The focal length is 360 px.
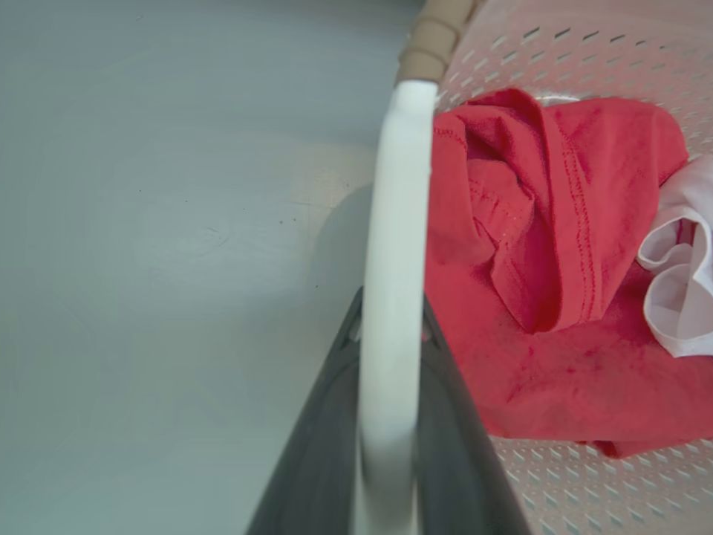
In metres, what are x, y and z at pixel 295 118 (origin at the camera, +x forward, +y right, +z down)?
(0.202, -0.033, -0.080)

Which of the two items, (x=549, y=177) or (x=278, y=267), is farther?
(x=278, y=267)

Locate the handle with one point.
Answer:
(393, 223)

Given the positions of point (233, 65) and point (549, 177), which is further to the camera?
point (233, 65)

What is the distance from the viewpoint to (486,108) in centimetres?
16.5

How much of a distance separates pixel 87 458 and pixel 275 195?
0.17 meters

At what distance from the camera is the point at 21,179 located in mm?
186

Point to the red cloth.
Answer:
[578, 356]

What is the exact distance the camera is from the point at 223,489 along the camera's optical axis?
20.0cm

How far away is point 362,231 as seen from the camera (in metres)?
0.20

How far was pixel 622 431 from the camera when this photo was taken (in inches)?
6.34

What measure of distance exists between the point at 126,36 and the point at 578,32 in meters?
0.21

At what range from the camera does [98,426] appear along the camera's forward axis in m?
0.19

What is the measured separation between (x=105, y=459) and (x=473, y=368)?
19.7 centimetres

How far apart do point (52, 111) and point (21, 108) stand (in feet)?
0.05

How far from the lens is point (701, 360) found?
16.9 centimetres

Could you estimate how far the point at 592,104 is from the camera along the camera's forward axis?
0.17 meters

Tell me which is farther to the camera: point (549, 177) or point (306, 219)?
point (306, 219)

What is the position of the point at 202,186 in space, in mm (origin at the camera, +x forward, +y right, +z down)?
(198, -80, -42)
